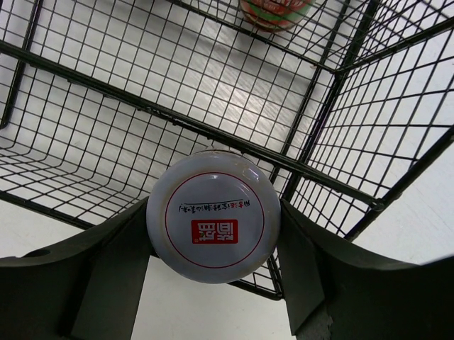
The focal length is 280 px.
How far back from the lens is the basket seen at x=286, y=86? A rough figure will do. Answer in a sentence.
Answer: The basket sits about 0.24 m away.
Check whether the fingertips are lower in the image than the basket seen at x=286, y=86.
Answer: Yes.
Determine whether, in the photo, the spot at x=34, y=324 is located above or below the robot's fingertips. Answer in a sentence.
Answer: In the photo, the spot at x=34, y=324 is below the robot's fingertips.
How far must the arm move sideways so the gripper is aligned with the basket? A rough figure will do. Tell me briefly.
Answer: Roughly 0.06 m to the right for the basket.
